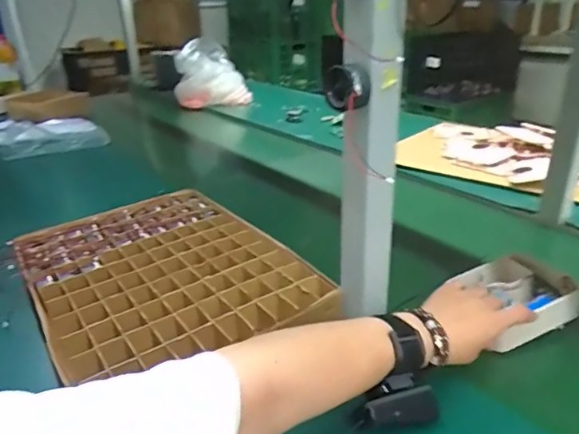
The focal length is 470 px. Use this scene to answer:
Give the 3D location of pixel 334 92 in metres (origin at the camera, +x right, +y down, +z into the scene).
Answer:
(0.039, -0.107, 0.408)

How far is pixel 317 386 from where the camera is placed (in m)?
0.347

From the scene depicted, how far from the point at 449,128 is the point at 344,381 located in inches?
37.08

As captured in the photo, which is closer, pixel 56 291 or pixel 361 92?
pixel 361 92

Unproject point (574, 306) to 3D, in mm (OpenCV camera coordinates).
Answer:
(314, 99, 522)

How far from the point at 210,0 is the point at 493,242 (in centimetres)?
215.9

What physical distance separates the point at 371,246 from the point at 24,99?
164.7cm

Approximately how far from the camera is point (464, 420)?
0.429 meters

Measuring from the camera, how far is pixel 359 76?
1.310 ft

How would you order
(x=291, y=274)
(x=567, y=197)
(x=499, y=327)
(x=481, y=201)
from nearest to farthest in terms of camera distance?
(x=499, y=327), (x=291, y=274), (x=567, y=197), (x=481, y=201)

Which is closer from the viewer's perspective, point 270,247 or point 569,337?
point 569,337

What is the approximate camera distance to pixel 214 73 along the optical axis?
57.55 inches

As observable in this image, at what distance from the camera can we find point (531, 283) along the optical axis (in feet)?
1.816

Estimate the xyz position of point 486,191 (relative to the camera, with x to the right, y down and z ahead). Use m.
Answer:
(0.352, -0.045, 0.848)

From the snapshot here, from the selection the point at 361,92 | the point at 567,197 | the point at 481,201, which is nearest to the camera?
the point at 361,92

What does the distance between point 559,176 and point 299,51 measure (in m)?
2.246

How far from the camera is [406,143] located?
1.089 m

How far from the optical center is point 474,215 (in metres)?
0.797

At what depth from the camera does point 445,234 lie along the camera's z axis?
0.814 meters

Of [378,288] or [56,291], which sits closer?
[378,288]

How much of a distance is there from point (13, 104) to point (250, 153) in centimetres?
92.5

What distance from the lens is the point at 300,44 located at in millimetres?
2680

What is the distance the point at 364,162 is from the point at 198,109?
1255mm
